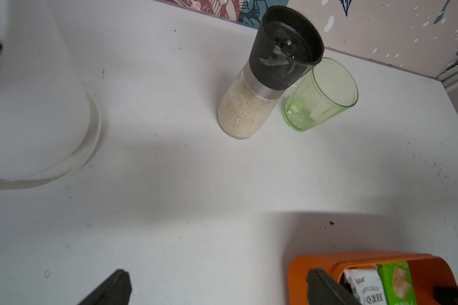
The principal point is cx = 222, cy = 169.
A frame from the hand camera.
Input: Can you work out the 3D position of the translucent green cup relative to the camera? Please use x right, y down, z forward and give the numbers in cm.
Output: (11.8, -7.7, 25.8)
